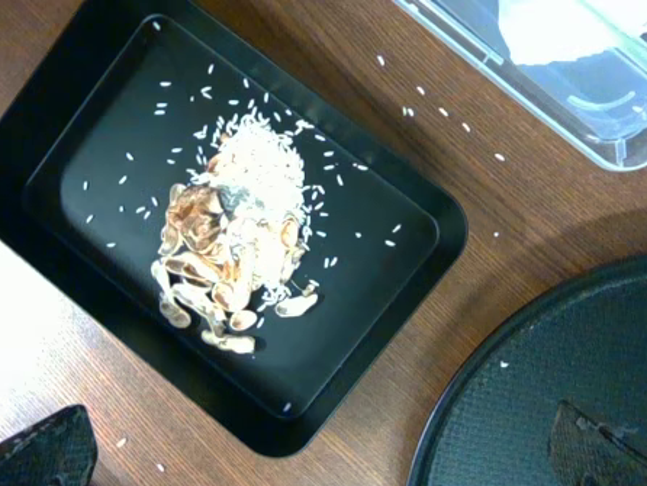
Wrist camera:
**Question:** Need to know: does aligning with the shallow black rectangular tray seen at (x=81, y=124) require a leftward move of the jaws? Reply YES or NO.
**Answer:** YES

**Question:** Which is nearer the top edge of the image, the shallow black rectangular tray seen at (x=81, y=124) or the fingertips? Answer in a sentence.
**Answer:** The shallow black rectangular tray seen at (x=81, y=124) is closer to the top edge than the fingertips.

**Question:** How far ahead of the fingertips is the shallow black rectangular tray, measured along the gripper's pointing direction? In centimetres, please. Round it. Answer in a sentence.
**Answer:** In the pointing direction, the distance still to close between the jaws and the shallow black rectangular tray is 26cm.

